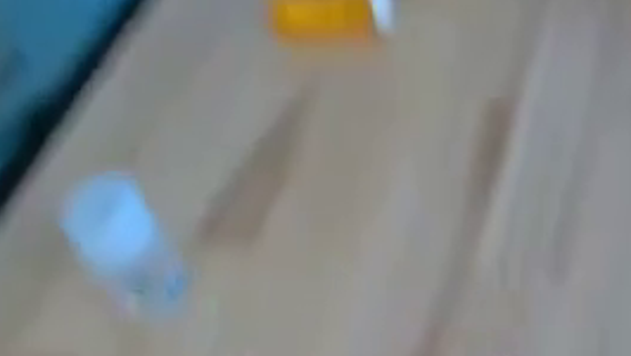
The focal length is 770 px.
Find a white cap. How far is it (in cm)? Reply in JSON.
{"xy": [110, 224], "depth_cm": 28.6}
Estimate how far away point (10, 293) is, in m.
0.351
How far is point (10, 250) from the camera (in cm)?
36.6
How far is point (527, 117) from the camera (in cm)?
35.8
